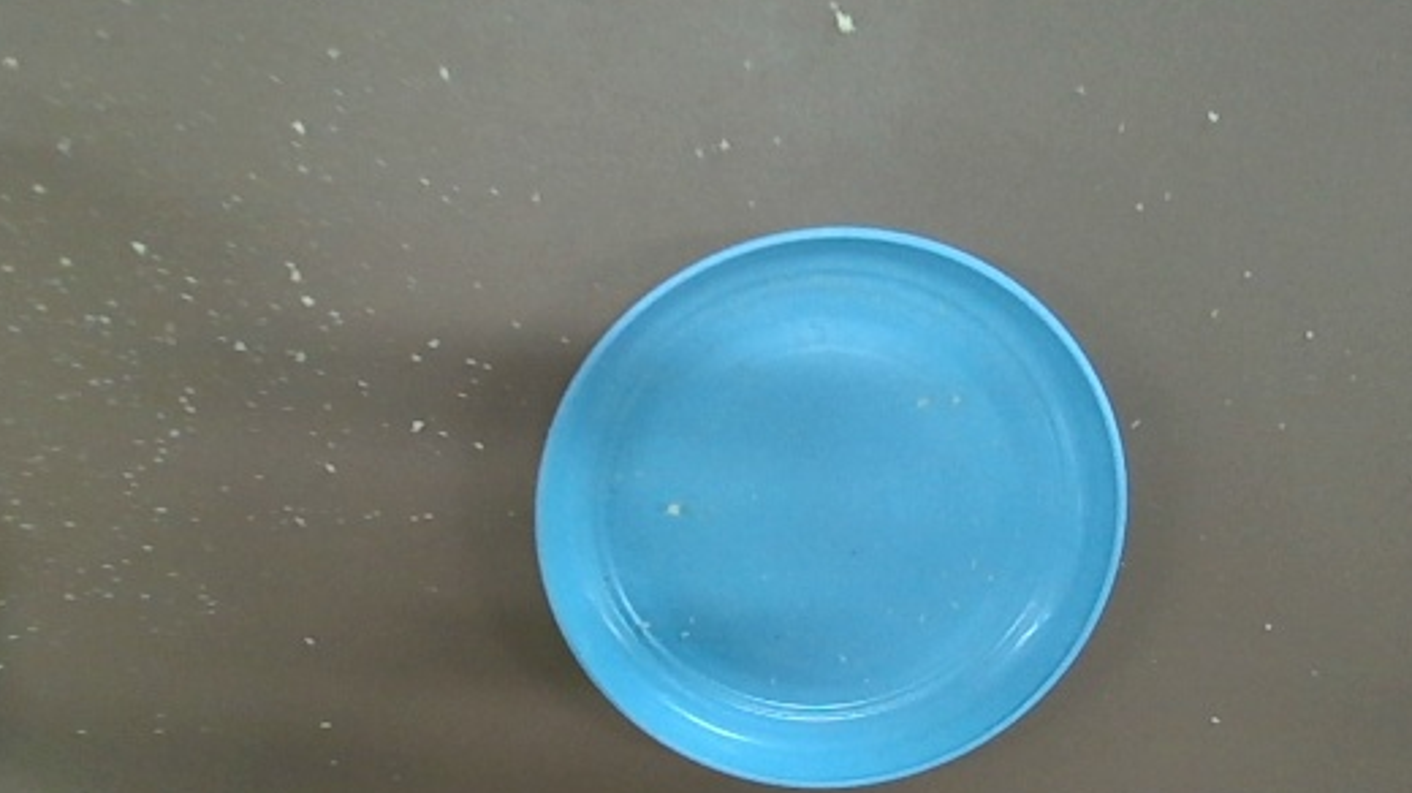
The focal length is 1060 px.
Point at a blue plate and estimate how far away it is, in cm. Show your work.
Location: (832, 473)
Endpoints: (539, 507), (1125, 507)
Span in the image = 1125 − 539 = 586 px
Actual span ≈ 19.8 cm
Distance = focal length × actual span / span in the image = 1060 × 19.8 / 586 = 35.8 cm
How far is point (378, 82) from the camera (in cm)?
33.9
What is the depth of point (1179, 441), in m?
0.37
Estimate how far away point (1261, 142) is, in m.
0.34
